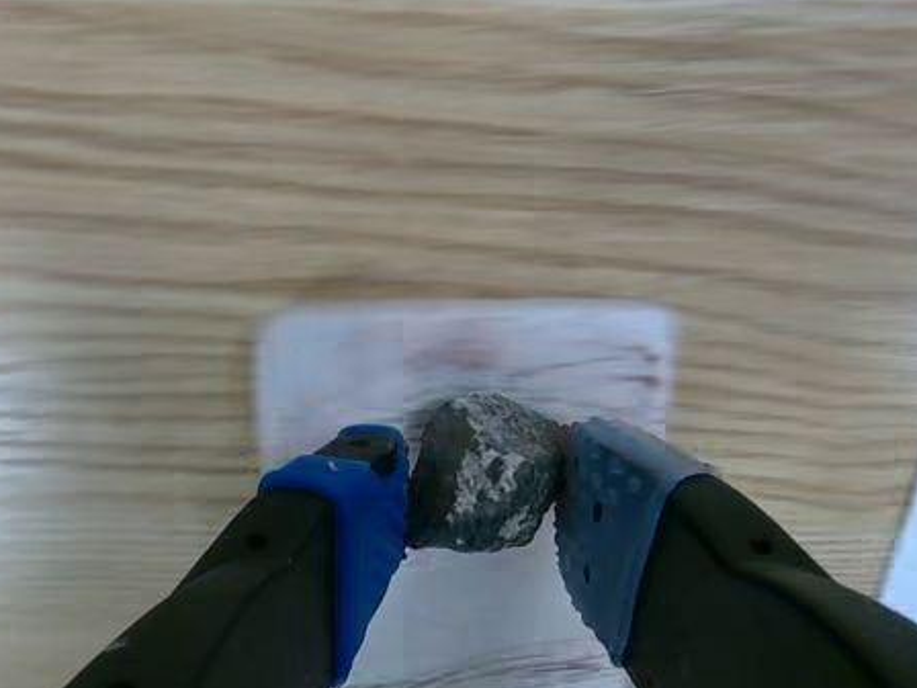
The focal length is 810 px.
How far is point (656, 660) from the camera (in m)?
0.109
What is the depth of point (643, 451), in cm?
11.3
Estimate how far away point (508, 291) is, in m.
0.125
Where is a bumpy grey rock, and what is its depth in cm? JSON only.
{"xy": [488, 476], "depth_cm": 12.2}
